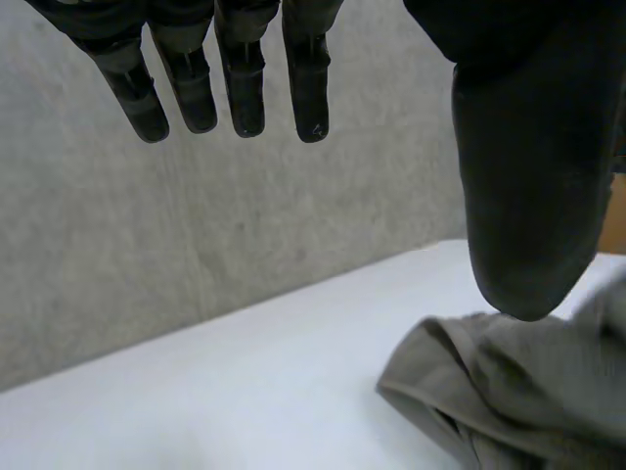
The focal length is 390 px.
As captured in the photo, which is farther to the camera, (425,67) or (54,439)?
(425,67)

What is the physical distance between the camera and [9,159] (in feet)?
1.706

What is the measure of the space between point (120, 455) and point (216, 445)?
0.099 meters

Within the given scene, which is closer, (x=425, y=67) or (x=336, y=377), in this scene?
(x=336, y=377)

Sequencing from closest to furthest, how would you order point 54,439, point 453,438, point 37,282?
1. point 453,438
2. point 54,439
3. point 37,282

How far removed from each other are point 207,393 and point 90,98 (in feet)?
1.493

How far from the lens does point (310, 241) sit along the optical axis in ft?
2.578

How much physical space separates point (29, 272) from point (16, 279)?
1.8 centimetres

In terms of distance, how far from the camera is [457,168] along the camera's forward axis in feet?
3.295

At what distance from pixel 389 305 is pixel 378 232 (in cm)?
27.5

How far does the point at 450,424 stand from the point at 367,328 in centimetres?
24.6

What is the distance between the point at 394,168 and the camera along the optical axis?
0.891m

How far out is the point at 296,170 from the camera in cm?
75.6

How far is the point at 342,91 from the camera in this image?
2.616ft

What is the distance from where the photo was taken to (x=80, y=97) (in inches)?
21.94

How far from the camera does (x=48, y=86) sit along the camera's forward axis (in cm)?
53.6

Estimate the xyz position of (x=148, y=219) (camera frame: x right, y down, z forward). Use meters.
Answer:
(-0.268, -0.030, 0.620)

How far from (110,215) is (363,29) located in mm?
627

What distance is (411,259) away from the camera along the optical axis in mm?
866

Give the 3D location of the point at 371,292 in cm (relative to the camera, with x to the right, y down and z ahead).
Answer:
(10.6, 10.0, 71.1)

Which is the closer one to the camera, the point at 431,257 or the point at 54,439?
the point at 54,439

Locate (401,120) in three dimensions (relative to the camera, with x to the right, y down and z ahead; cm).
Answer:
(20.3, -27.2, 88.9)

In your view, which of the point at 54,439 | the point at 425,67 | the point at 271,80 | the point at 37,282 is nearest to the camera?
the point at 54,439
